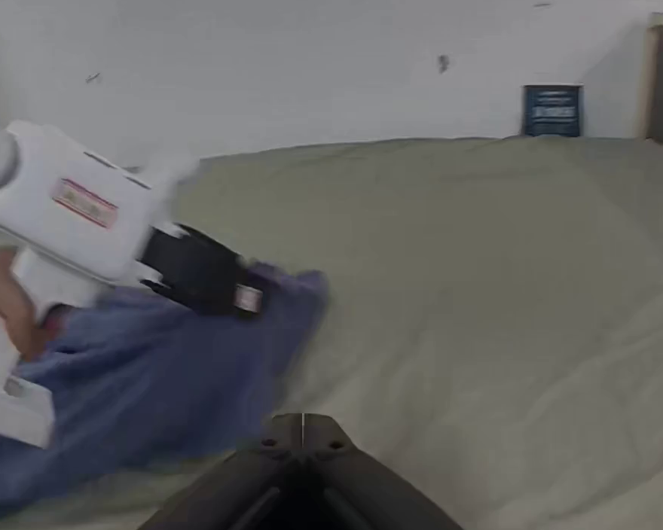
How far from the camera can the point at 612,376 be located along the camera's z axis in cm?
37.5

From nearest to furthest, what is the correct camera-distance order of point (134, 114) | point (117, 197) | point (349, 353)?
point (117, 197) → point (349, 353) → point (134, 114)

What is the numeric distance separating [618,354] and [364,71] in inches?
34.75

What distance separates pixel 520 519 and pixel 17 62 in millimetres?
1595

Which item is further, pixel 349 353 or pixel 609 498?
pixel 349 353

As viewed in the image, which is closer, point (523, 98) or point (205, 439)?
point (205, 439)

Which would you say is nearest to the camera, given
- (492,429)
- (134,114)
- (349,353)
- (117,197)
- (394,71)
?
(117,197)

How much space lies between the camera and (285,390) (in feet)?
1.366

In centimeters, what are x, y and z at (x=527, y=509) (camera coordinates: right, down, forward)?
(15.7, 19.7, 28.6)

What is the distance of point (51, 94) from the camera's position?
3.520 feet

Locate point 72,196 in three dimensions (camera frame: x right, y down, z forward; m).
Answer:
(-0.159, -0.040, 0.229)

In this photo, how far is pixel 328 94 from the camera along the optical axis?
1.047 meters

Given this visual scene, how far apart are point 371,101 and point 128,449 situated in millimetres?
971

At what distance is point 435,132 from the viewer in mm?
1085

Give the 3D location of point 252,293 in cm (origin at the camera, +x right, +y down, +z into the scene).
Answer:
(-6.4, 2.3, 34.2)

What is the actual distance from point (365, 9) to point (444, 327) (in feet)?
2.722

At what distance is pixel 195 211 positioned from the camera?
31.14 inches

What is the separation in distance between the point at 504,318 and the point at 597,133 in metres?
0.908

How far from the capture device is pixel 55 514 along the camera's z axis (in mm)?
291

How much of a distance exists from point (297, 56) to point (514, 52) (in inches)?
22.20

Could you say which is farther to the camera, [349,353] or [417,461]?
[349,353]

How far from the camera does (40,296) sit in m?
0.237

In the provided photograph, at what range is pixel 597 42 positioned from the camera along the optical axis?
899 millimetres
